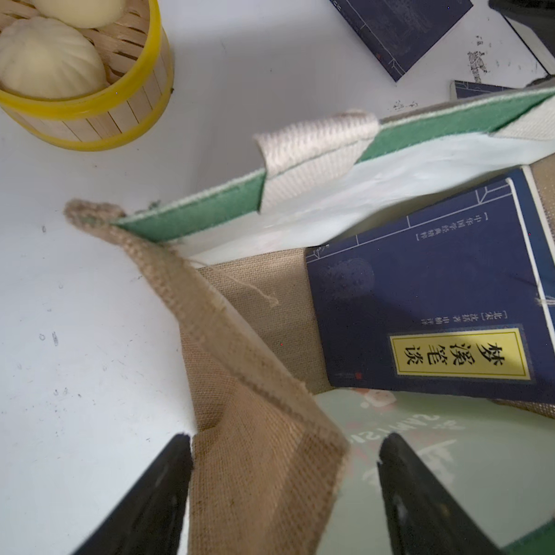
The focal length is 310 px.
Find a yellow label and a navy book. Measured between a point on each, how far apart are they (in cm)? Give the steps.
Yellow label: at (482, 353), depth ≈ 20.8 cm
Navy book: at (445, 309), depth ≈ 22.3 cm
Difference in the image plane ≈ 3.1 cm
Depth difference = 22.3 − 20.8 = 1.5 cm
Distance = √(difference in the image plane² + depth difference²) = √(3.1² + 1.5²) = 3.4 cm
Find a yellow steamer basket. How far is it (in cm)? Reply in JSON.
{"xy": [96, 122], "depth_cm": 26.7}
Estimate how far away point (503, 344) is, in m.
0.20
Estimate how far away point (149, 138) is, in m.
0.32
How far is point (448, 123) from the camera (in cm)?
11.2
